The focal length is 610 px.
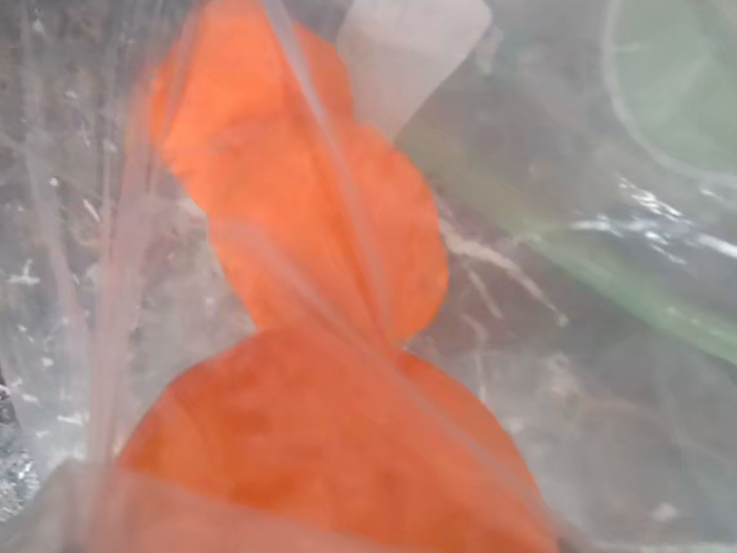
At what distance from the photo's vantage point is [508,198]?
249mm

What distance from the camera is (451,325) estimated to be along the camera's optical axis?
25.5 cm

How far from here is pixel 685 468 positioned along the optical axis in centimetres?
25.8

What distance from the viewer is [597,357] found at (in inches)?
10.03

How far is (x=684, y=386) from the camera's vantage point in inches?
10.03

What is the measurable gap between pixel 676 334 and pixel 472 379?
8.1 centimetres

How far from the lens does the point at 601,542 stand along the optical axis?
10.32 inches

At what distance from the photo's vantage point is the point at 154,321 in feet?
0.835

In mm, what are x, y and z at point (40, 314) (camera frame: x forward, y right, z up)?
(260, -147, -15)

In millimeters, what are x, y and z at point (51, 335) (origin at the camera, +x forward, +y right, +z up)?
(261, -142, -24)

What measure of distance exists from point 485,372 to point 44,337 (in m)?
0.192

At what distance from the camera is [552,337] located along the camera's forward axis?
25.4 cm

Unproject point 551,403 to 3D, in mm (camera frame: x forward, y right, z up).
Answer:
(257, 73, -47)

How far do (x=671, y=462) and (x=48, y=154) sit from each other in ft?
0.940

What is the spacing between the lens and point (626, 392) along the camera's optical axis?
25.6cm
